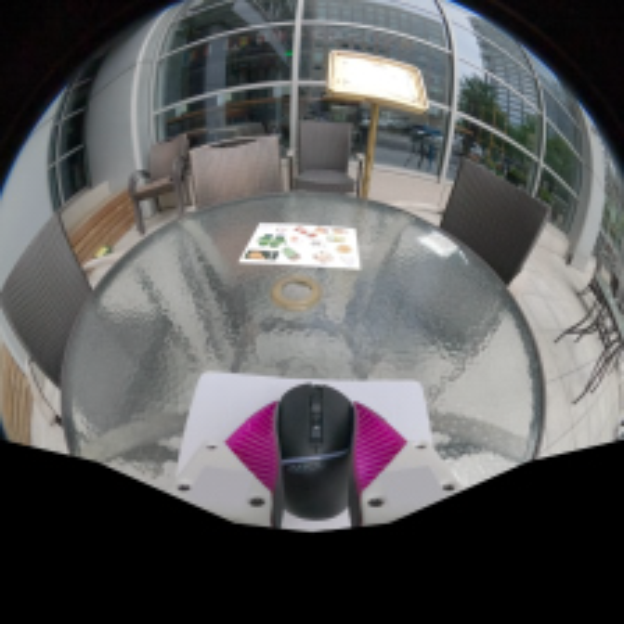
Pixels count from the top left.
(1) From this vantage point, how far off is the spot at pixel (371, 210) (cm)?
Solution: About 60.5 centimeters.
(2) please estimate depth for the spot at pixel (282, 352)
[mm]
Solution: About 299 millimeters.
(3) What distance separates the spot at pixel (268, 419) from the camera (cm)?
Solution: About 12.2 centimeters.
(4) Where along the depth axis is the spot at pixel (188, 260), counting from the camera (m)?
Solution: About 0.433 meters.
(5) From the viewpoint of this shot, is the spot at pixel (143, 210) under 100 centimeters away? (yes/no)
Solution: No.
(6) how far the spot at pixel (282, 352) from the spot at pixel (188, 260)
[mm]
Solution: About 293 millimeters.
